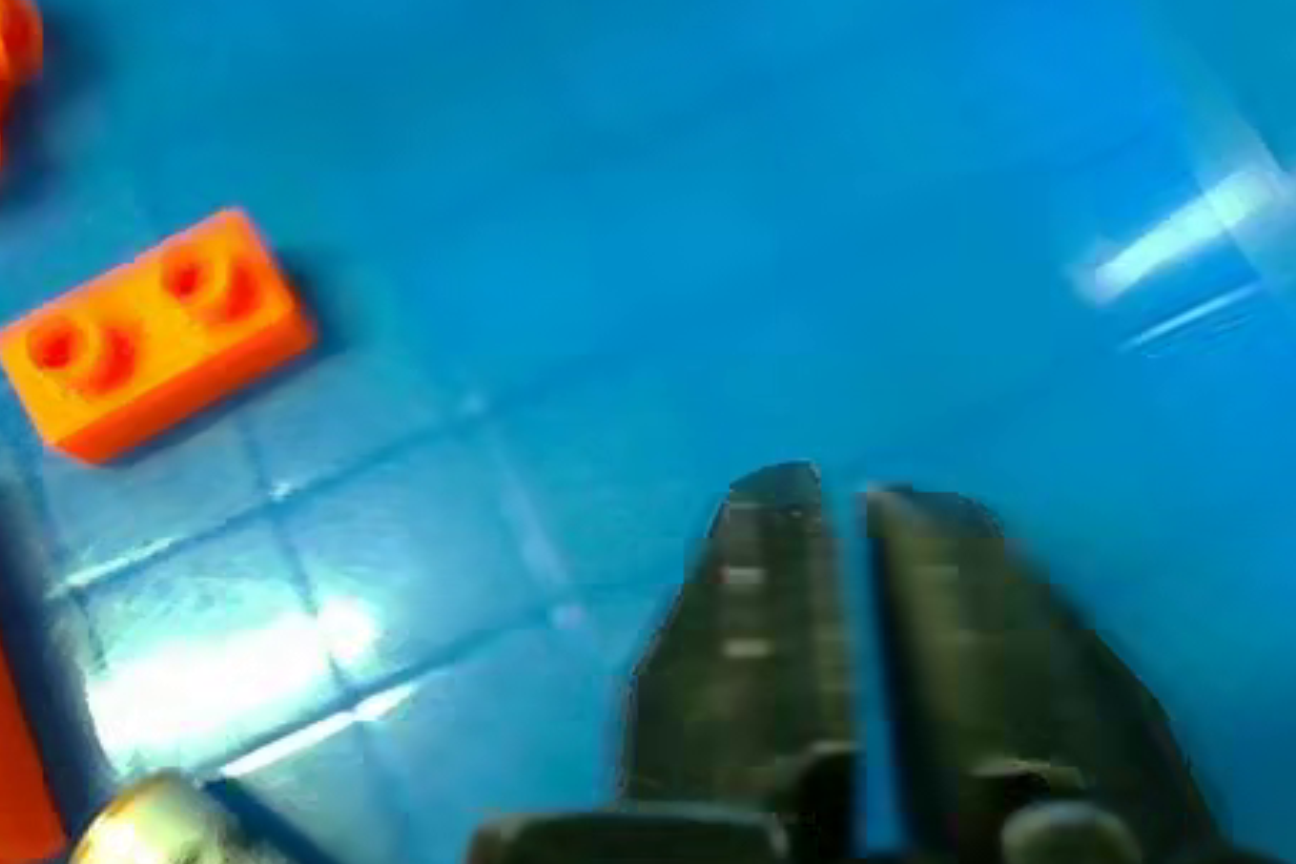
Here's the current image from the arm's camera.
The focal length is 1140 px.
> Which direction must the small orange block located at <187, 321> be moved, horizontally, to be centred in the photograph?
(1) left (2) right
2
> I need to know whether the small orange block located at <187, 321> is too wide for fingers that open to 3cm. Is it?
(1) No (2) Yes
1
